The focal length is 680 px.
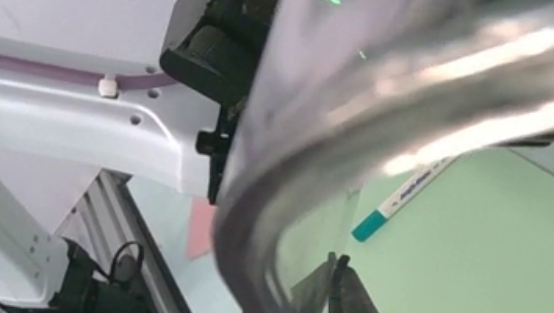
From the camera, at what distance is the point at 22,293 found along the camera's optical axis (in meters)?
0.588

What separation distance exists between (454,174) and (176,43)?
0.285 metres

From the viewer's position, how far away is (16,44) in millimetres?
385

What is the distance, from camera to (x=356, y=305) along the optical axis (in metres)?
0.112

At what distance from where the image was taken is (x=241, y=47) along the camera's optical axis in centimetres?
30.9

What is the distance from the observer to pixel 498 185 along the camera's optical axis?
19.02 inches

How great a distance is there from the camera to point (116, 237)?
85.3 cm

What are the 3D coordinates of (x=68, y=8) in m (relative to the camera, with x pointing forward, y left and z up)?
(0.869, 0.259, 0.182)

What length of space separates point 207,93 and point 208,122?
2.9cm

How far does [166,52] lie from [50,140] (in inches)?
4.13

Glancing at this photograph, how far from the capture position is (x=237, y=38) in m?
0.305

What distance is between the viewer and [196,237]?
0.736 meters

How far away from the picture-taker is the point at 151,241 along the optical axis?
31.61 inches

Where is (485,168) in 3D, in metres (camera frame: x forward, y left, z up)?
(0.501, -0.158, -0.009)

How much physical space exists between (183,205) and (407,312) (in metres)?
0.367

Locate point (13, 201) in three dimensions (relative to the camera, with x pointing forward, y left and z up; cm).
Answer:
(53.8, 20.5, -3.6)
